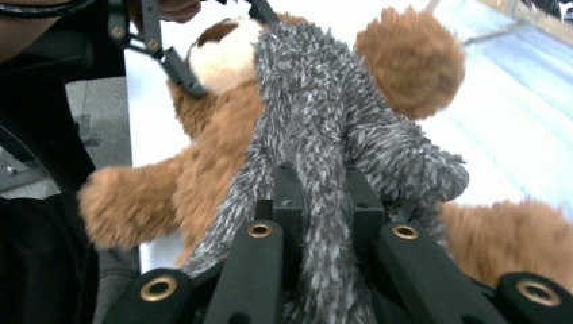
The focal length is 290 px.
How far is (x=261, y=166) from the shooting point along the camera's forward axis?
0.118 metres

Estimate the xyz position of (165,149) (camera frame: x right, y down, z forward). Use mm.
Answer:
(-119, -14, 291)

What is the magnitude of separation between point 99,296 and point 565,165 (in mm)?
440

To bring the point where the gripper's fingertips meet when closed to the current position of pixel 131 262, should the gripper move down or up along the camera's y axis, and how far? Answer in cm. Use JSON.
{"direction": "down", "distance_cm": 10.2}

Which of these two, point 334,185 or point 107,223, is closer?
point 334,185

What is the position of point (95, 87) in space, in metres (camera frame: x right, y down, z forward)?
(-1.009, -0.404, 1.544)

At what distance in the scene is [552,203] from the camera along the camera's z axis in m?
0.224

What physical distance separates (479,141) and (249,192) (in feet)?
0.823

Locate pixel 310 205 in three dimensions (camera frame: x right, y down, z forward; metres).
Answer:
(0.007, 0.012, 0.083)

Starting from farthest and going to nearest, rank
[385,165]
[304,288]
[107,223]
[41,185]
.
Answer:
[41,185] → [107,223] → [385,165] → [304,288]

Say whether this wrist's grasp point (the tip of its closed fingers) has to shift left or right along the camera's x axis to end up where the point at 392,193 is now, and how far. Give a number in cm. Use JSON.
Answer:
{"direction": "right", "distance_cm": 2.9}

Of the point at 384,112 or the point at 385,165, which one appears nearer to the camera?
the point at 385,165

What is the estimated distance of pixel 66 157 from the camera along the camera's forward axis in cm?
46.7

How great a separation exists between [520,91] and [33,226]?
1.748 ft

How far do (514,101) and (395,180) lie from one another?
0.922 ft

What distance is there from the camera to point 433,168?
9.7 cm

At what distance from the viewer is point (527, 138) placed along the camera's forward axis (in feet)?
0.869

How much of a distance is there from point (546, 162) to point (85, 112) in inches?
66.75

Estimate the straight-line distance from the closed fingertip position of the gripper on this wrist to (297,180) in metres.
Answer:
0.022

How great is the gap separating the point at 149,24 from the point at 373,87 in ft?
0.499

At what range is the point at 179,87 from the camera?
0.685 feet

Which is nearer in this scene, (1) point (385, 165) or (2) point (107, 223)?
(1) point (385, 165)

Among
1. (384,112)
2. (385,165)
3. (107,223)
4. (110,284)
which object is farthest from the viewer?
(110,284)

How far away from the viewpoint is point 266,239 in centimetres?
6.9

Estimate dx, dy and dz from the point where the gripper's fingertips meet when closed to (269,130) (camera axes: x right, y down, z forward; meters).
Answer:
(-0.016, -0.023, 0.018)

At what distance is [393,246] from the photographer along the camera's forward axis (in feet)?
0.216

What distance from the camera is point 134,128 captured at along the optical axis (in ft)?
1.022
